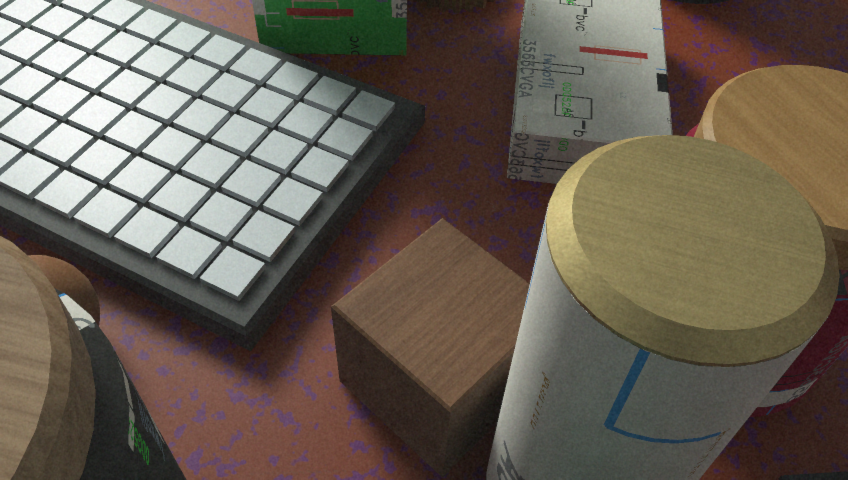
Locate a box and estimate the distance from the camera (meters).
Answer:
(585, 82), 0.326 meters

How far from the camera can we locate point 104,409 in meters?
0.120

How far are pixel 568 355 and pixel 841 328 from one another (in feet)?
0.366

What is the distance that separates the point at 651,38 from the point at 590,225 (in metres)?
0.231

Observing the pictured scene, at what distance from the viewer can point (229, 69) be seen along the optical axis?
0.343m

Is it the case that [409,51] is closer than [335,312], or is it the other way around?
[335,312]

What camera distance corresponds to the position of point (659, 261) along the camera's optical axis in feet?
0.451

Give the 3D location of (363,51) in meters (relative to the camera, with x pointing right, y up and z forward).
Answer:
(-0.029, 0.089, 0.374)

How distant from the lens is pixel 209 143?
31.8cm

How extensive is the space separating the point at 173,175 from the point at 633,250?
0.712 feet

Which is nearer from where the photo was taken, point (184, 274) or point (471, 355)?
point (471, 355)

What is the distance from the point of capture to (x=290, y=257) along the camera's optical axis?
11.20 inches

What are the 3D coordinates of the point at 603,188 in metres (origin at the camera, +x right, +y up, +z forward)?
(0.033, 0.010, 0.147)

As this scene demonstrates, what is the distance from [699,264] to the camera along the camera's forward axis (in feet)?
0.450

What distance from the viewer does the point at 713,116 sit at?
21.4 centimetres

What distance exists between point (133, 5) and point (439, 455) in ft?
0.844

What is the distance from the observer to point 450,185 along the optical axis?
1.072 feet

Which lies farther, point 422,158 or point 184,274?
point 422,158
